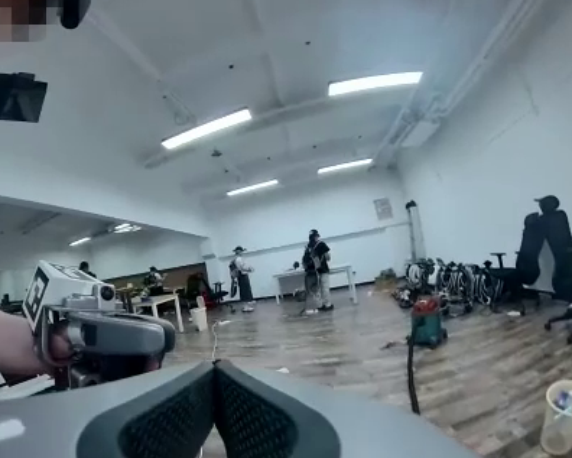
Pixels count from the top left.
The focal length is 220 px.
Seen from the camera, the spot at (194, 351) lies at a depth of 96.1 in.
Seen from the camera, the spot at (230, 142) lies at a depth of 163.2 in.
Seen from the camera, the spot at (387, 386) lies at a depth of 56.5 in.
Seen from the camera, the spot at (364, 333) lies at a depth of 103.9 in.
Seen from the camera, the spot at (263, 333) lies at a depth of 124.6 in.
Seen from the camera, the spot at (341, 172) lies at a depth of 242.0 in.
